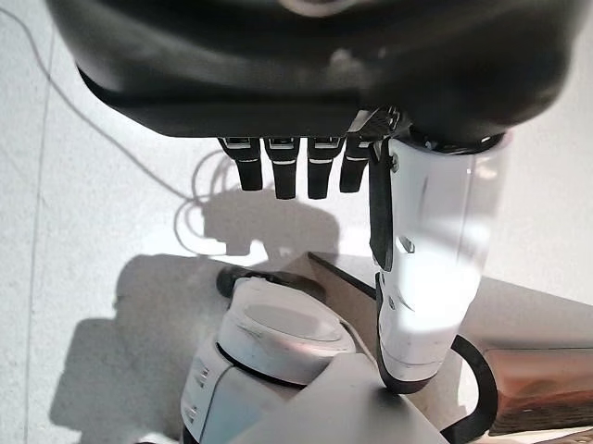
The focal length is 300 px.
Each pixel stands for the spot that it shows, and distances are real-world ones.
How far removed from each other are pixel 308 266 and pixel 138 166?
308 millimetres

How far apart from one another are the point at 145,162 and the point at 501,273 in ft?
2.154

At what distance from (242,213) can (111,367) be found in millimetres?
290

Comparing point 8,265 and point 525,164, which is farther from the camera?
point 525,164

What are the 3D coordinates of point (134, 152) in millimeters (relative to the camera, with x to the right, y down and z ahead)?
(-257, -97, 455)

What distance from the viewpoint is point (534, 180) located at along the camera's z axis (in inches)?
23.37

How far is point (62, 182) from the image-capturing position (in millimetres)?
429

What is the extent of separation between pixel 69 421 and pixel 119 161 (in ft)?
1.226

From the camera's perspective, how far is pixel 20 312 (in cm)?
40.9

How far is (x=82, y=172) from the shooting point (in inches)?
17.15

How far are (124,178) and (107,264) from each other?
5.01 inches

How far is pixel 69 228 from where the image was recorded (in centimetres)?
42.8

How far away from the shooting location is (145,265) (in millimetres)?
450

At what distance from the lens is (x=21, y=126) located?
41.9 centimetres

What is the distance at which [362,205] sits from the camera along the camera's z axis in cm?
53.8

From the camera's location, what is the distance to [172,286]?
45.7 centimetres

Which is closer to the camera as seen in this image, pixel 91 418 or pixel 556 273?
pixel 91 418

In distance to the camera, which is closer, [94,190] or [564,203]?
[94,190]

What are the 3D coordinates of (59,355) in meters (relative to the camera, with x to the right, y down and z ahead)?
(-0.342, 0.195, 0.417)

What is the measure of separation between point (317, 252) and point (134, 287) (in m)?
0.285

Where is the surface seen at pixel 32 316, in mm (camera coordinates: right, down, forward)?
(-376, 139, 412)
